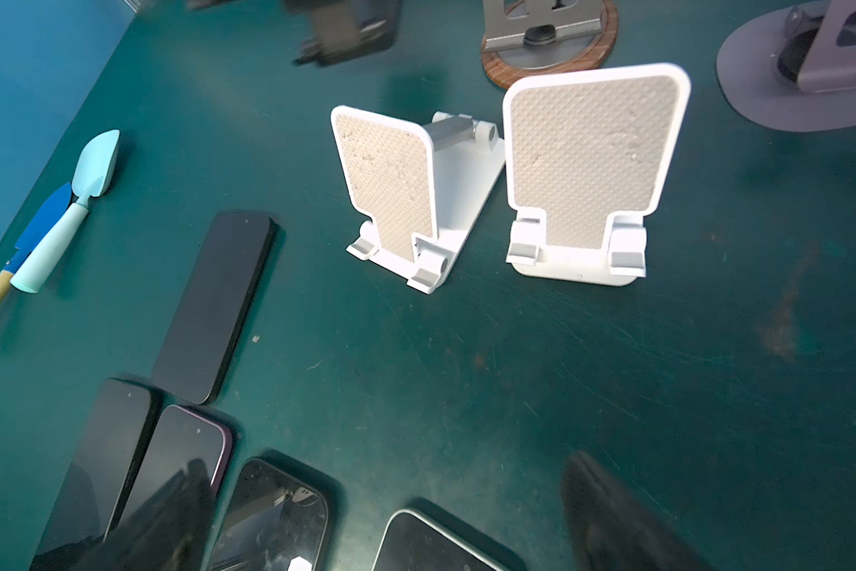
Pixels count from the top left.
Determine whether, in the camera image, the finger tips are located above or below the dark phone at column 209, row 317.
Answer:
The finger tips appear below the dark phone at column 209, row 317 in the camera image.
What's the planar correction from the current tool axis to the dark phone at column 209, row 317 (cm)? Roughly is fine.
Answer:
It's 14 cm to the left and 9 cm down in the gripper's frame.
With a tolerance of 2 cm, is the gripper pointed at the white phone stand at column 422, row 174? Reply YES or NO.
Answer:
NO
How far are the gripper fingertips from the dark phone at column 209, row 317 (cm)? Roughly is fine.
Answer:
25 cm in a straight line.
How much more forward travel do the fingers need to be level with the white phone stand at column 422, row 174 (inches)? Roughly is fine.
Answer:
It's 5 in.
